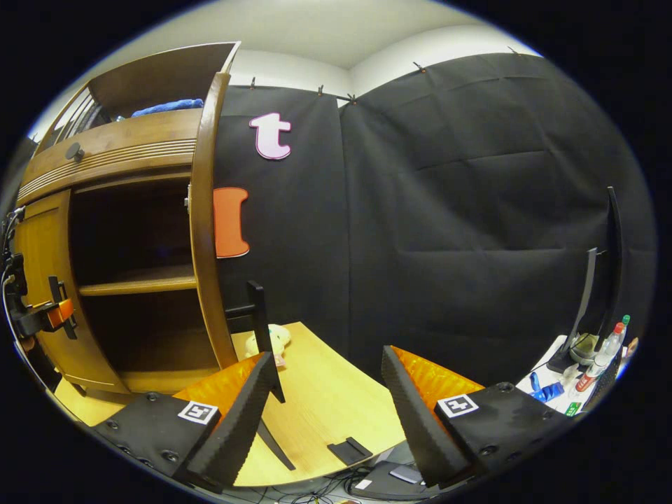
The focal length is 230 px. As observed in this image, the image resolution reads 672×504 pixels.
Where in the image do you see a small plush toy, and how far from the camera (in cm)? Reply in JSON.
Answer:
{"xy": [280, 334], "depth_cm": 79.3}

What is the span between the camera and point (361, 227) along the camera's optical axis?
1.124 m

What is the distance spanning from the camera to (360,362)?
1.124 m

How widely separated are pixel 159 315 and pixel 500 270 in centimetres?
127.1

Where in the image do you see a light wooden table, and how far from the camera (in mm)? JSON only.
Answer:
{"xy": [320, 406], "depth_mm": 432}

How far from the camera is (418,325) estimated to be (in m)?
0.842

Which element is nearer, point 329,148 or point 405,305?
point 405,305

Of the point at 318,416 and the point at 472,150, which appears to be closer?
the point at 318,416

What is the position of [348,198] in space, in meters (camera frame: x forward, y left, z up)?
(1.203, -0.070, 0.335)

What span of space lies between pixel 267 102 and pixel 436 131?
0.905 metres

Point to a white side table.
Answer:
[558, 403]

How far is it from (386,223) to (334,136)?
0.672 meters

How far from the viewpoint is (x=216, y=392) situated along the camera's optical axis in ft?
0.256

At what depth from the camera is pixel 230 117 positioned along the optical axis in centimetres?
85.7

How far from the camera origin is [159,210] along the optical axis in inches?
24.83

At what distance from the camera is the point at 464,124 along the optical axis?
0.615 metres

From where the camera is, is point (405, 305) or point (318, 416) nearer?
point (318, 416)

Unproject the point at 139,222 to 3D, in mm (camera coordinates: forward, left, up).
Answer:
(590, 725, 133)

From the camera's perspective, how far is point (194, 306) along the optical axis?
752mm

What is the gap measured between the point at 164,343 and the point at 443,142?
4.525 feet
